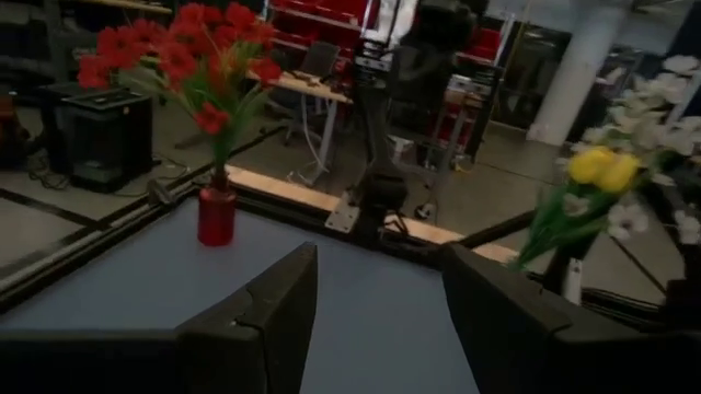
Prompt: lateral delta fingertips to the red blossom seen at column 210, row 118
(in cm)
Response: 17.1 cm to the left

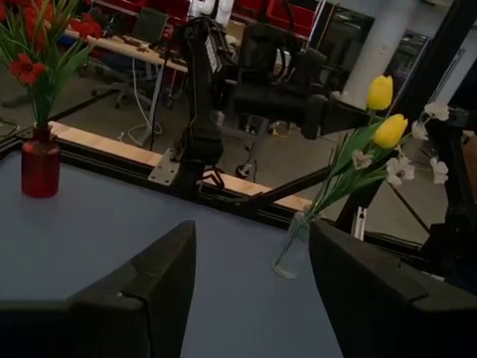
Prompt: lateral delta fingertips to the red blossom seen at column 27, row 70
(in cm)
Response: 24.3 cm to the left

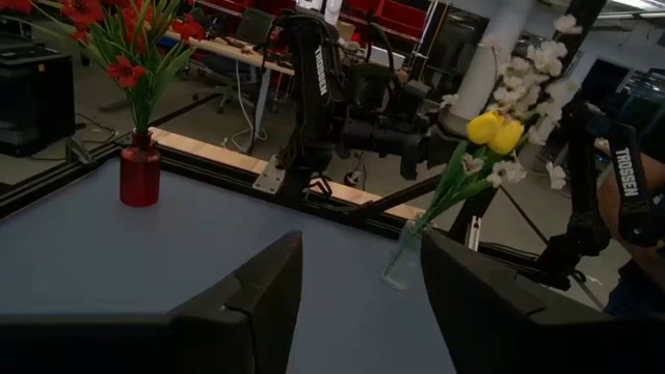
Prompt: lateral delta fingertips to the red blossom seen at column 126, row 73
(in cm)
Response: 24.3 cm to the left

